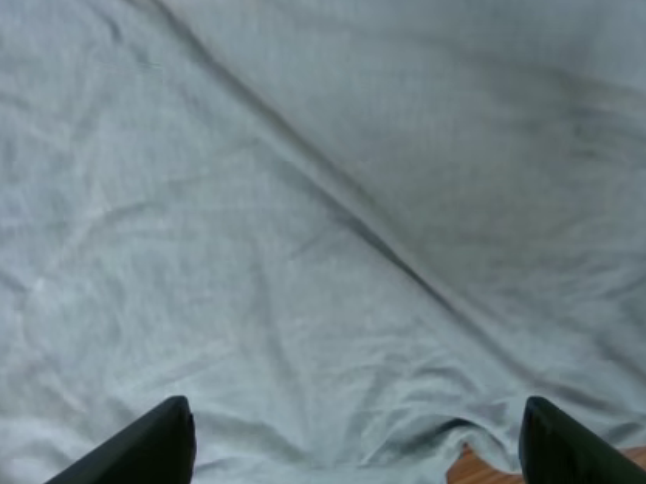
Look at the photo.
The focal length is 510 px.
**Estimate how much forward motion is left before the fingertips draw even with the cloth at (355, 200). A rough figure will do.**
7 inches

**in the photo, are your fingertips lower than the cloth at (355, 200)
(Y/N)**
Y

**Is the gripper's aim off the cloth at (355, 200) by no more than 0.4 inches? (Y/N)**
N

